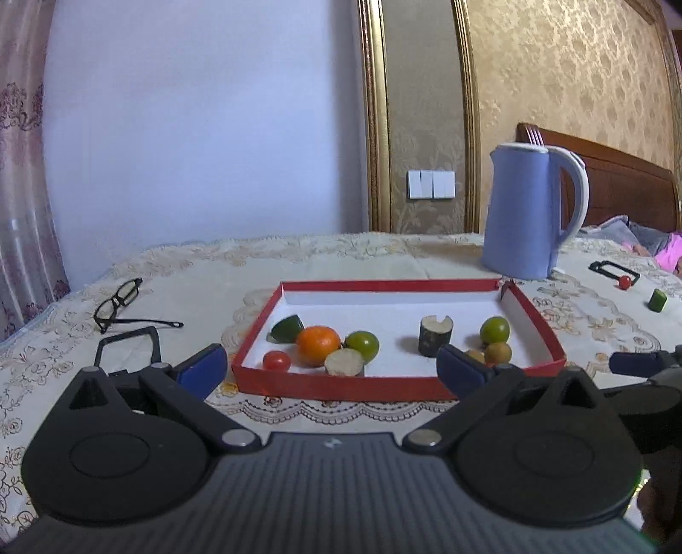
Q: Could you figure out which of the spot at pixel [304, 531] and the spot at pixel [565, 109] is farther away? Reply in plain English.
A: Of the spot at pixel [304, 531] and the spot at pixel [565, 109], the more distant from the viewpoint is the spot at pixel [565, 109].
Q: I'd like the distance from the camera to the spot at pixel [330, 428]. No need to be exact. Reply in plain English.
A: Along the camera's viewing axis, the spot at pixel [330, 428] is 24 cm out.
Q: Distance of the spot at pixel [425, 233] relative to the spot at pixel [565, 109]? No need to be exact. Reply in plain English.
A: Going straight from the spot at pixel [565, 109] to the spot at pixel [425, 233] covers 97 cm.
Q: What depth would a depth sensor at the camera report for the spot at pixel [156, 211]? No need to be exact. Reply in plain English.
A: Measured from the camera, the spot at pixel [156, 211] is 96 cm away.
Q: Report the depth value at the spot at pixel [425, 233]. No need to be exact. Reply in plain English.
A: The camera's distance to the spot at pixel [425, 233] comes out to 105 cm.
Q: Judging from the image, how far is the spot at pixel [304, 531] from the spot at pixel [330, 428]? No need to be exact. Reply in plain English.
A: A straight line from the spot at pixel [304, 531] to the spot at pixel [330, 428] would be 22 cm long.
Q: Give me the range from the camera to the spot at pixel [390, 114]. No need to be exact. Reply in plain English.
A: From the look of it, the spot at pixel [390, 114] is 91 cm from the camera.
